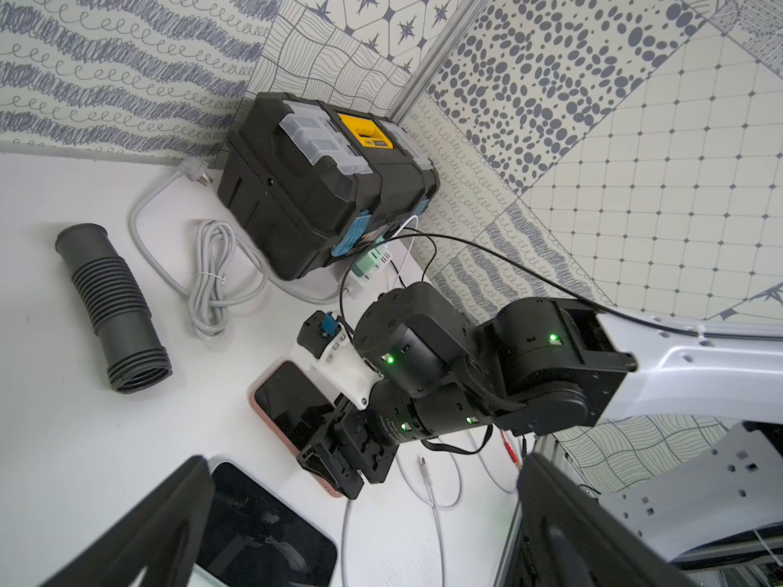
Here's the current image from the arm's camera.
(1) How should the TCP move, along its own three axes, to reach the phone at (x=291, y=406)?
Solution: 86mm to the left, 202mm down, 220mm forward
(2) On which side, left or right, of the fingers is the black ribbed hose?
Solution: left
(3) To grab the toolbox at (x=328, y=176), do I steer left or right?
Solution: left
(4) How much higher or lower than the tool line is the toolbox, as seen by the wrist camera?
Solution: 17mm up
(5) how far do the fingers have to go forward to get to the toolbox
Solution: 364mm
